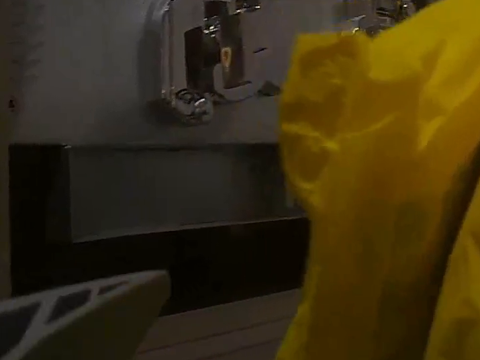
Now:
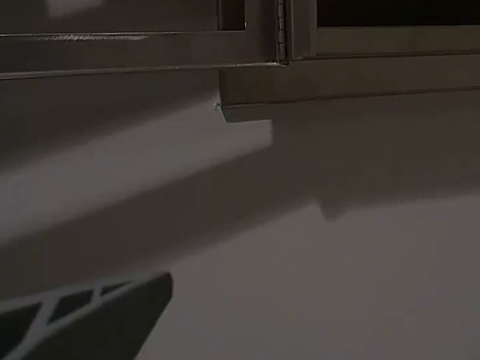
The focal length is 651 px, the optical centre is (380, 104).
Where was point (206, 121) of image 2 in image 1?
out of view
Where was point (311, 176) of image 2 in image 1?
out of view
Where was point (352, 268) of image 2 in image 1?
out of view
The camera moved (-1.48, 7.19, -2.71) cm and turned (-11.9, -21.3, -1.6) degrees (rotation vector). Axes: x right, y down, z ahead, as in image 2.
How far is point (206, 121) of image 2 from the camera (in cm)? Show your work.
Match in image 1: out of view, so can't triangulate
Depth by eye ≈ 34.3 cm
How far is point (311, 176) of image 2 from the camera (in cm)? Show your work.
Match in image 1: out of view, so can't triangulate
Depth by eye ≈ 37.3 cm
